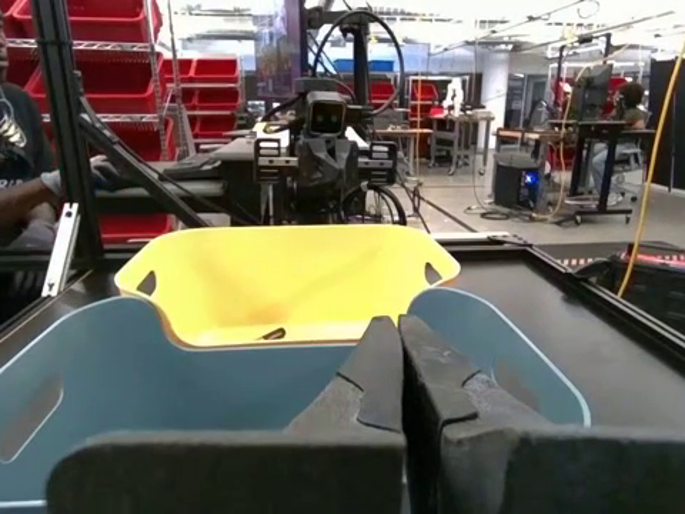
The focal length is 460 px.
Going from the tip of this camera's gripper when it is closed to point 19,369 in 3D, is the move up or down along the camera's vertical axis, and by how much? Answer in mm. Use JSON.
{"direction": "down", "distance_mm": 39}

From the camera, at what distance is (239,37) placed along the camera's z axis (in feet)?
14.113

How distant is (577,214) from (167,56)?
11.824 feet

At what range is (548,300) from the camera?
0.649 metres

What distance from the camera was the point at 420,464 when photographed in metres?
0.077

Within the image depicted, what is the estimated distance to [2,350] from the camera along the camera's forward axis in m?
0.492

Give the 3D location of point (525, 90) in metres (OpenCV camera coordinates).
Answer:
(1.969, -1.785, 4.936)

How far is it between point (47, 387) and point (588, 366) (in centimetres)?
49.2

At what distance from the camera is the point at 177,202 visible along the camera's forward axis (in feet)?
2.564

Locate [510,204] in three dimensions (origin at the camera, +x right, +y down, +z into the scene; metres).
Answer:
(1.674, -0.519, 4.599)

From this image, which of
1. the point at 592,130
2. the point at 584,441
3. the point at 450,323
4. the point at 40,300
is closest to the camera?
the point at 584,441

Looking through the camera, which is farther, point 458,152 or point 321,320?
point 458,152

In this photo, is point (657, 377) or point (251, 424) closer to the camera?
point (251, 424)

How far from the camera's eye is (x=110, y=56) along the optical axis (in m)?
2.341

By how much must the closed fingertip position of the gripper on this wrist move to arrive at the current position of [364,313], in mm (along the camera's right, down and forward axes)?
(16, 50, 452)

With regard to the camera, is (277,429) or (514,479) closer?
(514,479)

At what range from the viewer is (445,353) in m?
0.083

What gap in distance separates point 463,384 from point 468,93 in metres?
5.547

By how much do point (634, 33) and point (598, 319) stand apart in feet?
17.995

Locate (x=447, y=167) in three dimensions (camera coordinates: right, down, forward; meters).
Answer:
(1.204, -1.023, 5.297)

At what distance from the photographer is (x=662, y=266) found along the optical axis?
2197 millimetres

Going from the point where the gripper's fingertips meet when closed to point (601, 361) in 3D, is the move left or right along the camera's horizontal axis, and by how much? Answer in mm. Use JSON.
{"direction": "right", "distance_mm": 271}

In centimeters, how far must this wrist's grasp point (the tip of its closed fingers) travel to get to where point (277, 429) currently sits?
28.5

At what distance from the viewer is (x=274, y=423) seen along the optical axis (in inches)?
14.22

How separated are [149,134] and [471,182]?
143.25 inches

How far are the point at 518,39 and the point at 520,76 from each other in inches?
16.06

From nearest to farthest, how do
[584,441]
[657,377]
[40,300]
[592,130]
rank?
[584,441]
[657,377]
[40,300]
[592,130]
